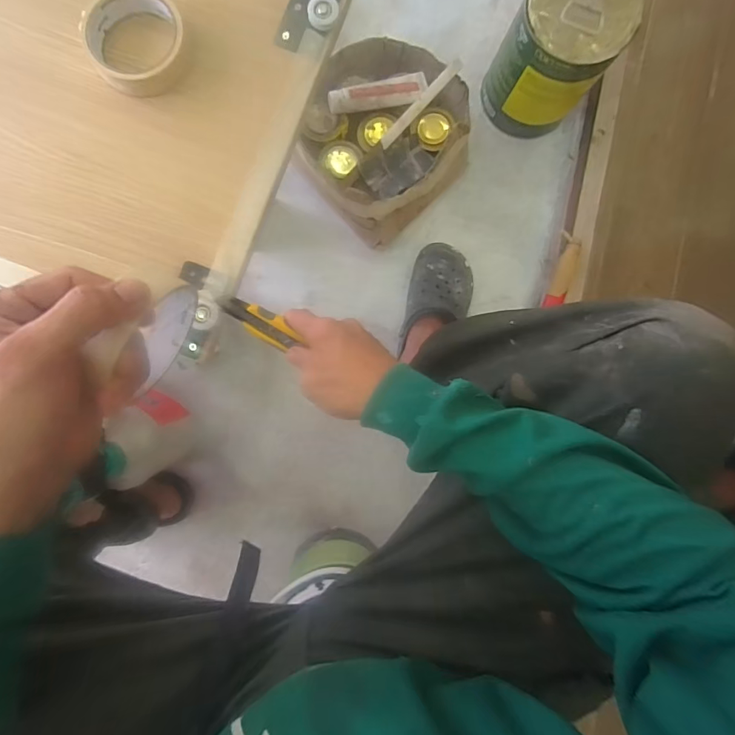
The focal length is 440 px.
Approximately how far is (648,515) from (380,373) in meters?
0.19

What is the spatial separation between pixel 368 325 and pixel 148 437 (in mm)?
384

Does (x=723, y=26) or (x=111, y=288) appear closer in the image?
(x=111, y=288)

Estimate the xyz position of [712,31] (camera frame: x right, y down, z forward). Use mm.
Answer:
(940, -922, 1190)

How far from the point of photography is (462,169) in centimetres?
76.3

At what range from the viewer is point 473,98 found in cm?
78.4

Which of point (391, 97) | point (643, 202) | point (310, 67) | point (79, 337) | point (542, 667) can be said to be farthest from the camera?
point (643, 202)

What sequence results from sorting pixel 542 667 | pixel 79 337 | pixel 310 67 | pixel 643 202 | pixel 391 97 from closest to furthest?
1. pixel 79 337
2. pixel 542 667
3. pixel 310 67
4. pixel 391 97
5. pixel 643 202

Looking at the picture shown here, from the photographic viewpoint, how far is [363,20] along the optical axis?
776 mm

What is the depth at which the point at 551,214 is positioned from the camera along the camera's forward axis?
797mm

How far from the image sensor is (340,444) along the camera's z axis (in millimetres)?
776

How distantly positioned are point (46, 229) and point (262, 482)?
0.51 metres

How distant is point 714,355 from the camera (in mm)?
303

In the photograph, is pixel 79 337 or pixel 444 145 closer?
pixel 79 337

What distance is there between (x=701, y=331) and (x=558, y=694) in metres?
0.29

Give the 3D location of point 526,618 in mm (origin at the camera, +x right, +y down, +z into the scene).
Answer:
(124, 196, 369)

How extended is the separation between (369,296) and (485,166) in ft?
1.03

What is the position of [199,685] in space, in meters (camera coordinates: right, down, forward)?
(-0.145, 0.269, 0.390)

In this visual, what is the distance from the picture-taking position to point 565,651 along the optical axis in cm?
35.7

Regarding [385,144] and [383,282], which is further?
[383,282]

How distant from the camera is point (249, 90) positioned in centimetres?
40.7

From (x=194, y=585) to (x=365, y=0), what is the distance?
3.527 ft

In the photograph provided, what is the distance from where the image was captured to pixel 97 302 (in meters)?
0.20
